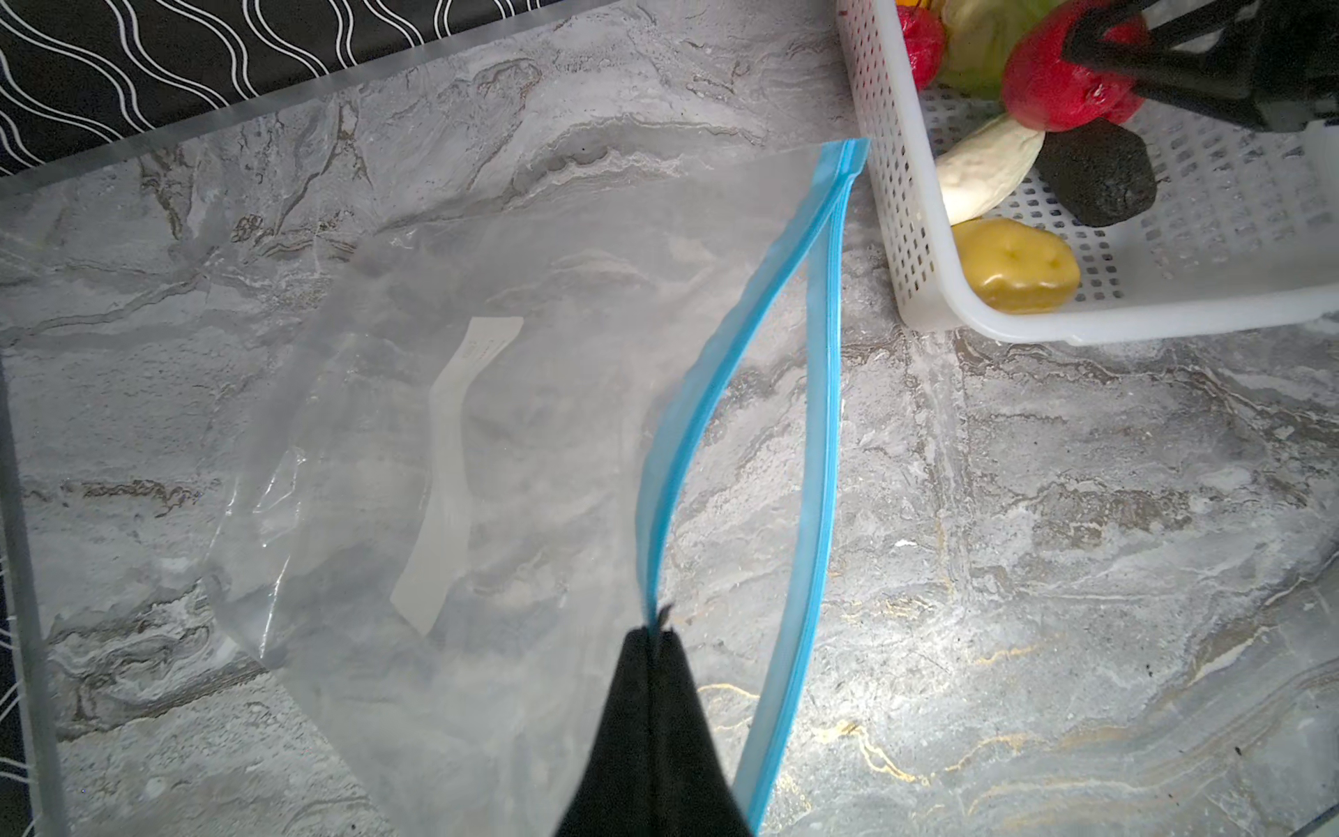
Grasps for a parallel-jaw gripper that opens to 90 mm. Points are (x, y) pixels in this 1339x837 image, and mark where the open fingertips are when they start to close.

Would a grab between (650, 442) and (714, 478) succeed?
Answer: Yes

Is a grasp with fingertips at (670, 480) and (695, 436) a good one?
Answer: No

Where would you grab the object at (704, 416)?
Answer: [[661, 446], [705, 469]]

